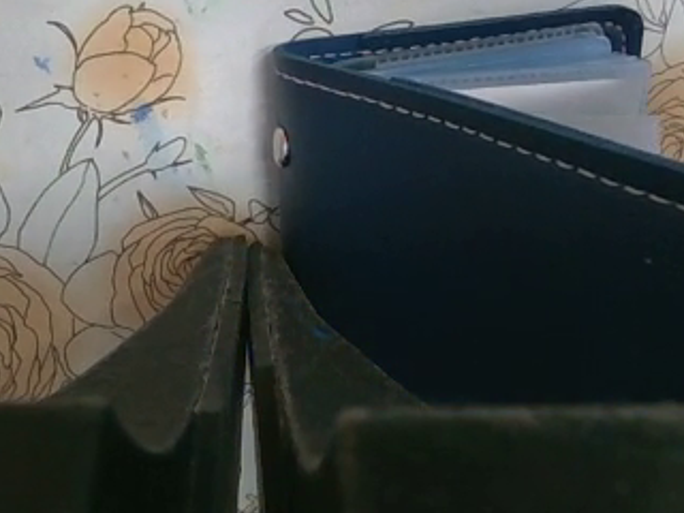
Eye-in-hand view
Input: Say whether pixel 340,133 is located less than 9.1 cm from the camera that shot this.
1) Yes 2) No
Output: 2
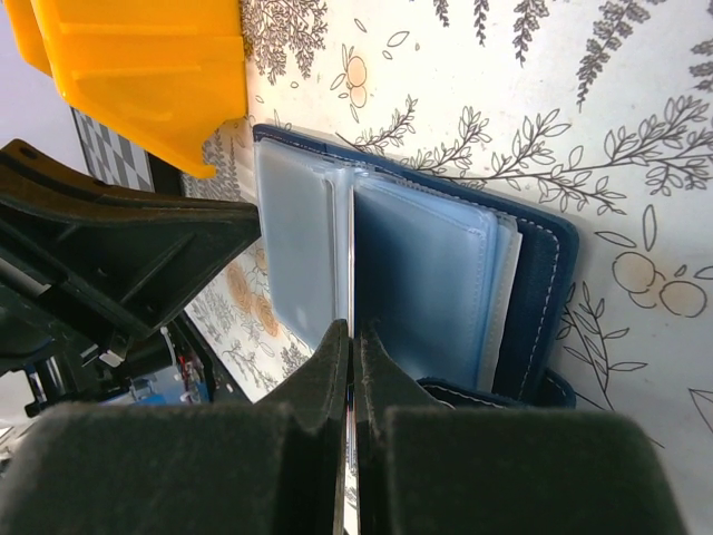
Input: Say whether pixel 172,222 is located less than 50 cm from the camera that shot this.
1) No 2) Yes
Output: 2
